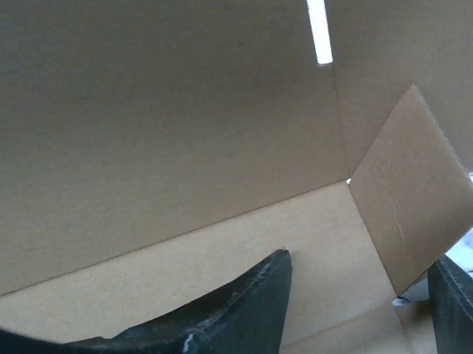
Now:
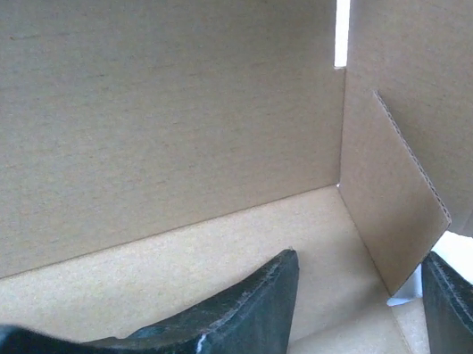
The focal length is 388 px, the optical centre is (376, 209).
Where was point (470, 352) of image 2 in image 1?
on the gripper
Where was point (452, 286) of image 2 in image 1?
on the gripper
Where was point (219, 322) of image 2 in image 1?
on the gripper
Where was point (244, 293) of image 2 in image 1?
on the gripper
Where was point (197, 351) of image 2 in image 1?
on the gripper
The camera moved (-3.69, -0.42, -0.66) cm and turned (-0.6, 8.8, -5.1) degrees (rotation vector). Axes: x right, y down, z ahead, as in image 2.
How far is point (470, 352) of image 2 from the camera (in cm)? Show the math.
In image 1: it moves with the camera, so can't triangulate
Depth by eye ≈ 7.5 cm
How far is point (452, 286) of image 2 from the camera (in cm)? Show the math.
In image 1: it moves with the camera, so can't triangulate
Depth by eye ≈ 10.4 cm
